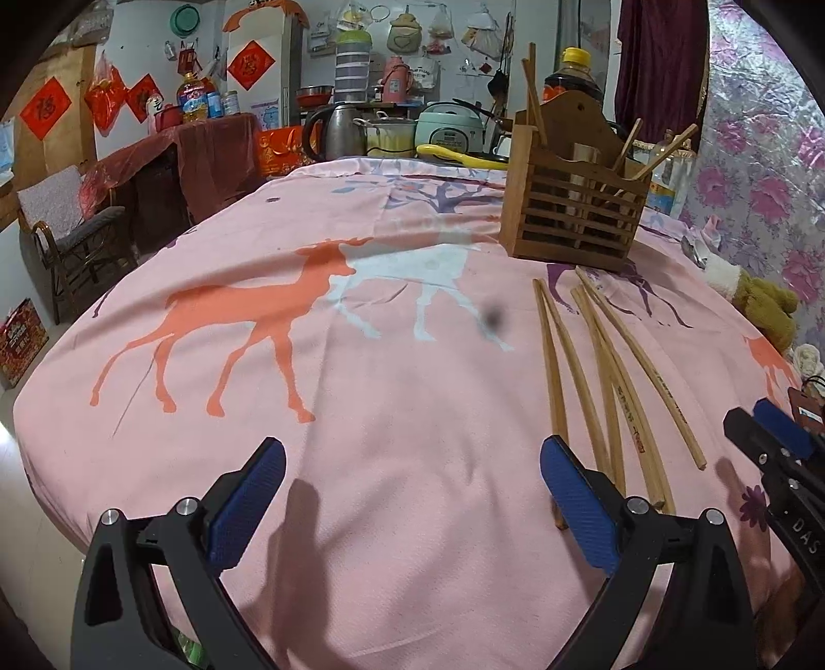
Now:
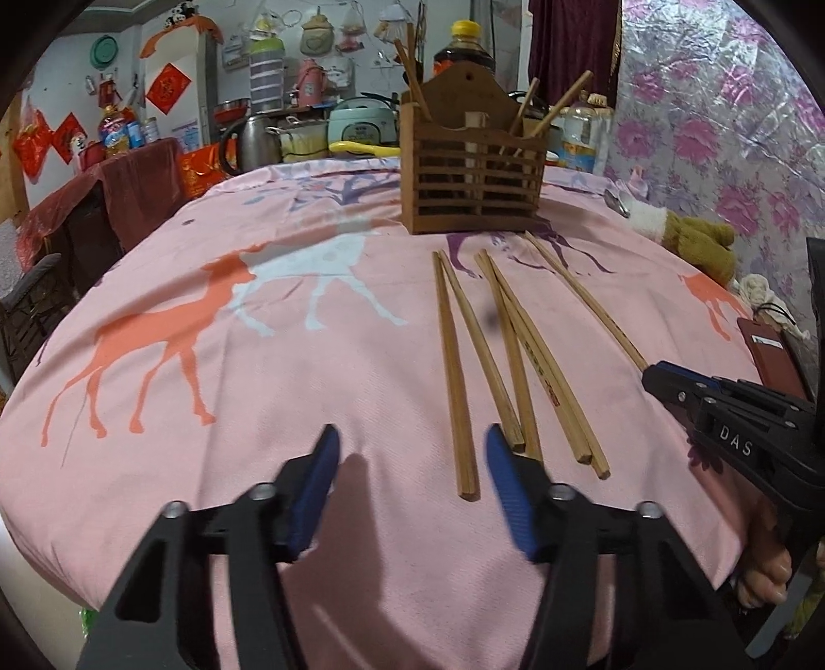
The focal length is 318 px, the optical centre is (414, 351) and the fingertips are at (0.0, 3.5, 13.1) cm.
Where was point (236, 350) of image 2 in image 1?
[339, 347]
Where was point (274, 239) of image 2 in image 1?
[374, 236]
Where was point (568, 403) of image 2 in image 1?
[651, 451]
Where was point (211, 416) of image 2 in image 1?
[310, 414]
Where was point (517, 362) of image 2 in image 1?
[611, 405]
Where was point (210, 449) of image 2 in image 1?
[308, 449]
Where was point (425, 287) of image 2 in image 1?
[527, 314]
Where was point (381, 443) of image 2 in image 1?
[491, 468]
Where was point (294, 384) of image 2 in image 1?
[401, 394]
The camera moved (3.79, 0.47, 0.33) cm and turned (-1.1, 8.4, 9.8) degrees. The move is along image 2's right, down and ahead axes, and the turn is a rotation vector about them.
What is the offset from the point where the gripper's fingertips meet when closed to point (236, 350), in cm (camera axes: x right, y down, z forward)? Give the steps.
Match in image 1: (339, 347)
Lens distortion: too large to triangulate
Depth by eye: about 17.5 cm
Right of the camera: about -11.0 cm
Down from the camera: about 0.0 cm
From the fingertips = (right, down, depth) - fingertips = (-11.0, 0.0, 17.5) - (0.0, 3.5, 13.1) = (-11.0, -3.5, 4.4) cm
Between the fingers? no
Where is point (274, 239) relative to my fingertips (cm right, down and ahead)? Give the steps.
Match in image 1: (374, 236)
Lens distortion: too large to triangulate
Depth by eye: about 26.8 cm
Right of the camera: about -13.3 cm
Down from the camera: about -10.6 cm
From the fingertips = (right, down, depth) - fingertips = (-13.3, -10.6, 26.8) - (0.0, 3.5, 13.1) = (-13.3, -14.1, 13.7) cm
Between the fingers? no
